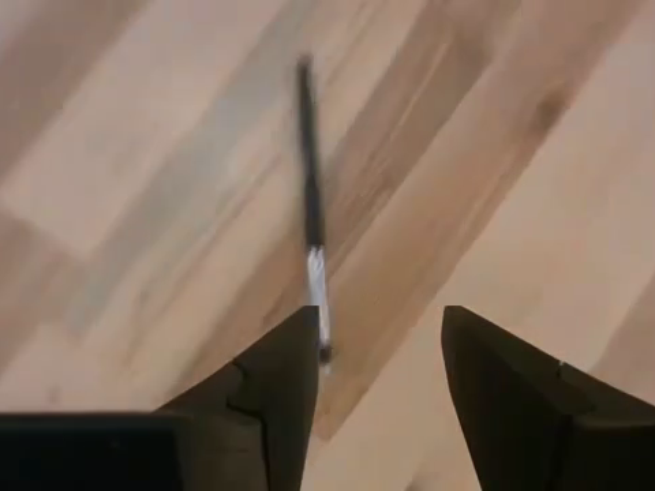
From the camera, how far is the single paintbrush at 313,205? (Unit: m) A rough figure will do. 0.20 m
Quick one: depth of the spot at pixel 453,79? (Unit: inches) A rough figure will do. 8 in
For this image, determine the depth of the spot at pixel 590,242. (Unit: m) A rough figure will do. 0.21 m
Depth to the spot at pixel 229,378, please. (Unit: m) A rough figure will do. 0.07 m
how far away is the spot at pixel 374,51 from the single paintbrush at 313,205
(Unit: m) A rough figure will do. 0.07 m
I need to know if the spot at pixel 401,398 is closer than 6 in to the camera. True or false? false
